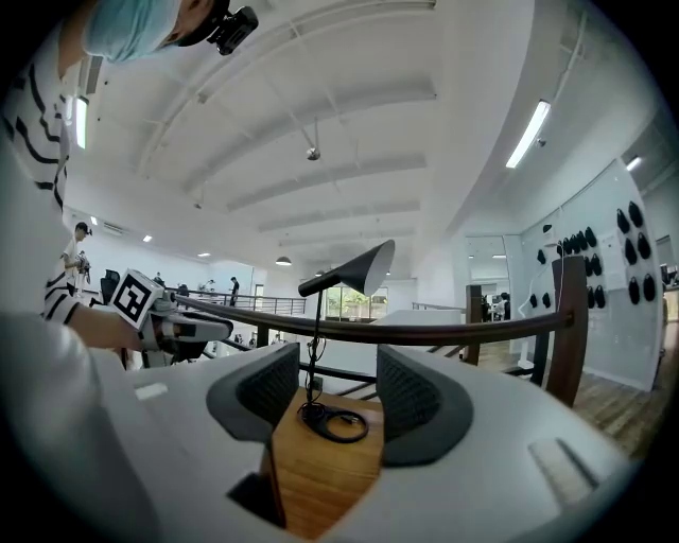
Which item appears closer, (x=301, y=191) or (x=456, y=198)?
(x=456, y=198)

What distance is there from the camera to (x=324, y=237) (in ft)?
20.33

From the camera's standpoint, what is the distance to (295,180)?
3.63 meters

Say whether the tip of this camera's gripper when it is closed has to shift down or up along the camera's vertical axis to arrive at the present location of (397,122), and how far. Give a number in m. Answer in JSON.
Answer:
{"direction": "up", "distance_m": 2.392}

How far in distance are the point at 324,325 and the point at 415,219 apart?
5.07 m

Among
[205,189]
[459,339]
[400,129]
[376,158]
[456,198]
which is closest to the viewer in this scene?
[459,339]

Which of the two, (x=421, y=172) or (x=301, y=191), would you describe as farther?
(x=301, y=191)

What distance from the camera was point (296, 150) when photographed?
2688 mm

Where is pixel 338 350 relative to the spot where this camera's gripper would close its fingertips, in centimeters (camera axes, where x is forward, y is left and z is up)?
(186.7, -3.9, -105.3)

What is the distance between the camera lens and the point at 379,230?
5606 mm

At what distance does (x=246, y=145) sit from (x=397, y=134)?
2.78 metres

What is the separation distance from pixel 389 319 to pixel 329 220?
3.80 meters

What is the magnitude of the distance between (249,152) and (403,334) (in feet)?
12.41

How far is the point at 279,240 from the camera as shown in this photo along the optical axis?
6600 mm

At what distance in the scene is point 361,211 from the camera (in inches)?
183.99

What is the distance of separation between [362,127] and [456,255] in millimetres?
2936

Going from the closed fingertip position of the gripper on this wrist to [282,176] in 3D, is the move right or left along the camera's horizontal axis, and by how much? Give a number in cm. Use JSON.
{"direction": "left", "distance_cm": 128.3}

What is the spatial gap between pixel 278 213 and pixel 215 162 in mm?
2520

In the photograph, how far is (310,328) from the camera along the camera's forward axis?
73.5cm

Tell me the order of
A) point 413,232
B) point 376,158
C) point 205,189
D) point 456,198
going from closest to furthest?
point 456,198, point 376,158, point 205,189, point 413,232

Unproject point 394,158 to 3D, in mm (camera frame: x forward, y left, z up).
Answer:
(2822, -1178, 2215)

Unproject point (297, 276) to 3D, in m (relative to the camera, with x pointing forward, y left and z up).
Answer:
(7.333, 1.812, -0.445)

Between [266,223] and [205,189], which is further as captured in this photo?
[266,223]

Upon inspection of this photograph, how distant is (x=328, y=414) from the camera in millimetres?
430

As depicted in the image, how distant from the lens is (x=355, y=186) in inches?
145.55

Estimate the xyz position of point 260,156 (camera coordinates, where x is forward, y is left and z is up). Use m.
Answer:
(2.764, 1.575, 2.288)

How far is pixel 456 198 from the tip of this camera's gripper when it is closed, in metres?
2.43
